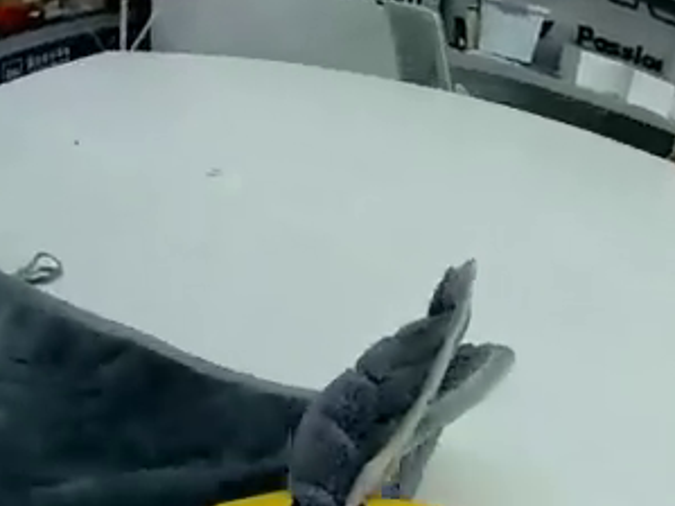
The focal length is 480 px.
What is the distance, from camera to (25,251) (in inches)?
11.94

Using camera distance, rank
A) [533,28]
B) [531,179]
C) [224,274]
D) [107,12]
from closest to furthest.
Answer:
1. [224,274]
2. [531,179]
3. [533,28]
4. [107,12]

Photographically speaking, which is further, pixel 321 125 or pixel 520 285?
pixel 321 125

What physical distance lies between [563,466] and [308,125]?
0.50 metres

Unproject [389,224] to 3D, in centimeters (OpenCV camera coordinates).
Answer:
(4.3, -2.3, 39.1)

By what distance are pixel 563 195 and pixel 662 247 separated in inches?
5.22

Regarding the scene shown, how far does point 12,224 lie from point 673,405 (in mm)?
518

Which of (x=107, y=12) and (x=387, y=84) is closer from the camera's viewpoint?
(x=387, y=84)

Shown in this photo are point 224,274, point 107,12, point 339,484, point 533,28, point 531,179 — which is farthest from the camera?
point 107,12

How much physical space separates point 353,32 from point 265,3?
0.52m

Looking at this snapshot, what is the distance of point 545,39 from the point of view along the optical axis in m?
2.09

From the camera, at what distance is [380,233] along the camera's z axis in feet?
1.23

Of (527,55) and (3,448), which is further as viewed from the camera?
(527,55)

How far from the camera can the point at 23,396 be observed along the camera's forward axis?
181 millimetres

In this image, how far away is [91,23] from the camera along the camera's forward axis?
205.0 centimetres

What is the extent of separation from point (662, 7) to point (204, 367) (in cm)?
269.3

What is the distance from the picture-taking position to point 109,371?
199 mm

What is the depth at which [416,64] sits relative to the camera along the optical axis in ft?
4.47

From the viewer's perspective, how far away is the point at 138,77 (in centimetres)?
78.0

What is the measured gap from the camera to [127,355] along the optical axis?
0.681 feet

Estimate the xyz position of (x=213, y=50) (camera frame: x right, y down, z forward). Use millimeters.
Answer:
(-713, -1176, 2501)

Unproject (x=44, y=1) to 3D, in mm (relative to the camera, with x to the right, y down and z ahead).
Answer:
(-1550, -1359, 1902)

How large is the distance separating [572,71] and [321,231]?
1.90 m
